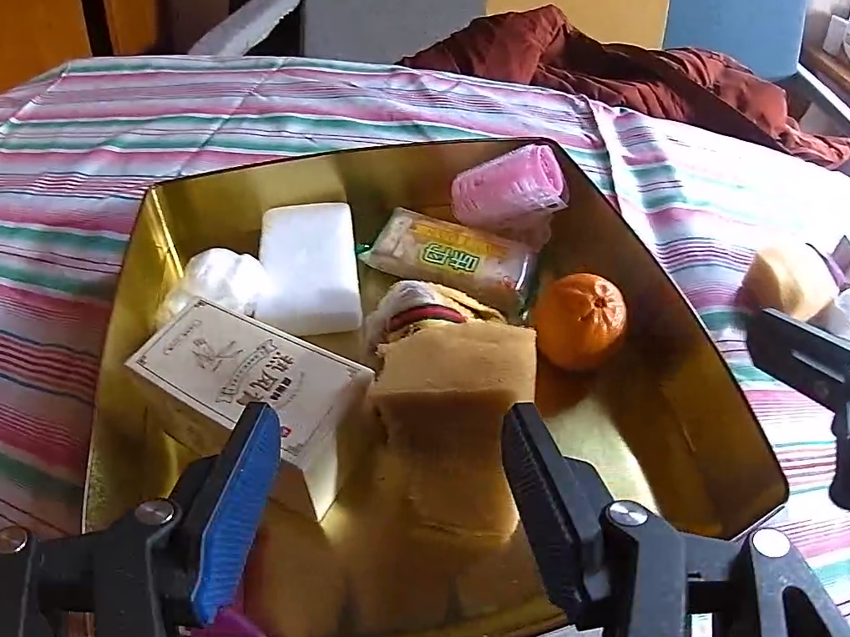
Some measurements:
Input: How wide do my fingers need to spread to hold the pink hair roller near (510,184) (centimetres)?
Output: Maybe 4.7cm.
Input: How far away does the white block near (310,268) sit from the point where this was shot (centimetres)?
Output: It's 28.8cm away.
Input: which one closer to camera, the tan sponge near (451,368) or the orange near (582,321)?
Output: Going with the tan sponge.
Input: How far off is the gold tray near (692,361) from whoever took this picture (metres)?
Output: The depth is 0.221m.
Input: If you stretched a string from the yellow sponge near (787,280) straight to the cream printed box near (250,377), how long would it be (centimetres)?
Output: Roughly 32.9cm.
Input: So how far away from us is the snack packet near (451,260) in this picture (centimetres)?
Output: It's 29.1cm away.
